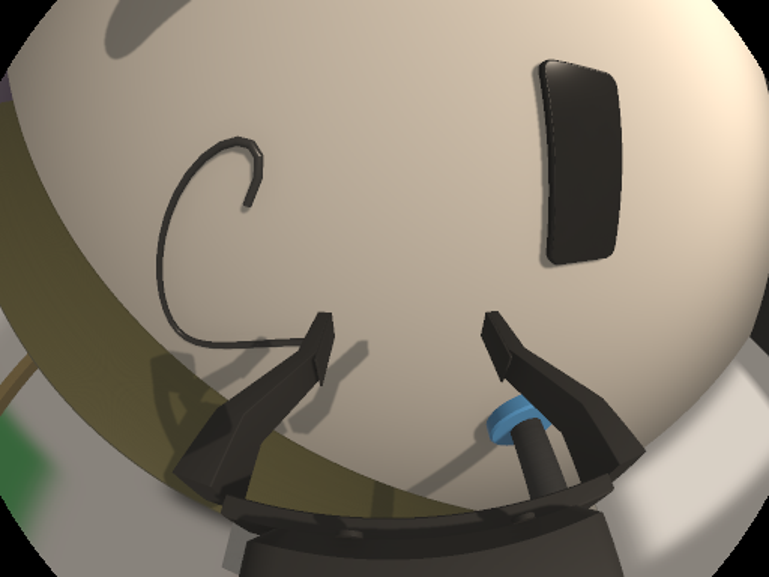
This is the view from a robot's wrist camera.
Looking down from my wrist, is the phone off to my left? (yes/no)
no
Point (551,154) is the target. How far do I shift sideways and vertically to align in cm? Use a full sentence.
You point straight at point (551,154) after moving 9.8 cm to the right and 8.5 cm up.
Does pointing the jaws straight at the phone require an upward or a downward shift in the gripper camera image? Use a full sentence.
In the camera picture, the vertical way to aim at the phone is up.
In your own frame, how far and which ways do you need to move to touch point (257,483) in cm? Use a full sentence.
Your fingertips get to point (257,483) if you move the hand 21.8 cm to the left, 36.0 cm down and 4.4 cm forward.
